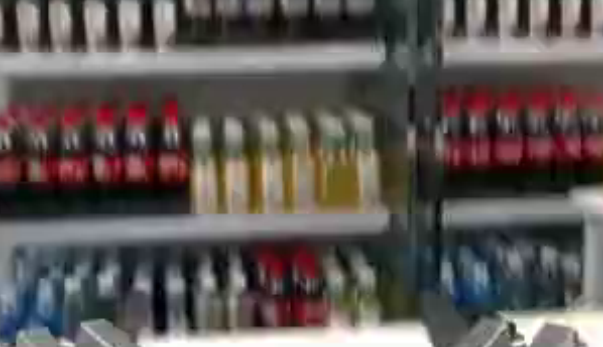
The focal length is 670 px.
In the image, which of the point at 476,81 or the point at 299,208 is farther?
the point at 476,81

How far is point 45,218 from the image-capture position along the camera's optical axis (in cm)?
139.5

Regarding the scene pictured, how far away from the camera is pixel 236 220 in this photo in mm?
1440

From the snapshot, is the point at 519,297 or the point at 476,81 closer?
the point at 519,297

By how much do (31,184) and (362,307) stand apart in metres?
0.78

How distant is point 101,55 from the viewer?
54.24 inches

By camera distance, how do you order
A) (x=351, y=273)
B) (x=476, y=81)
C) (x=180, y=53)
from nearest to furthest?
(x=180, y=53) < (x=351, y=273) < (x=476, y=81)

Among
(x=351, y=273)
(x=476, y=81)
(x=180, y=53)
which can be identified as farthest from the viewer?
(x=476, y=81)

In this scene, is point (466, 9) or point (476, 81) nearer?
point (466, 9)

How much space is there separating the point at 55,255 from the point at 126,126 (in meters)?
0.40

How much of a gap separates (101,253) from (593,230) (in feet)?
3.58

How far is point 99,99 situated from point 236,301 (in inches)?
24.78

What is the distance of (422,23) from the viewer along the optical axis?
136.7 centimetres

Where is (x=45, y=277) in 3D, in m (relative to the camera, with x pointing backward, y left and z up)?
(-1.491, 0.589, -0.238)

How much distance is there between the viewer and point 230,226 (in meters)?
1.43

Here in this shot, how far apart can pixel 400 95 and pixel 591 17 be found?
522 mm

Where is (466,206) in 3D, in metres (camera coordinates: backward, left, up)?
(-1.513, -0.361, -0.072)

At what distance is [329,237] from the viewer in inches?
66.19

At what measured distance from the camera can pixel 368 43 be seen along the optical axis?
1511 millimetres

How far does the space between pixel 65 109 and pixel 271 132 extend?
1.541 ft

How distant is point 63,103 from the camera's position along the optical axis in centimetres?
166.0

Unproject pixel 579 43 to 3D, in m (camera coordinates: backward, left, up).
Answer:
(-1.548, -0.625, 0.296)

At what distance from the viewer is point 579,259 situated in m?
1.61
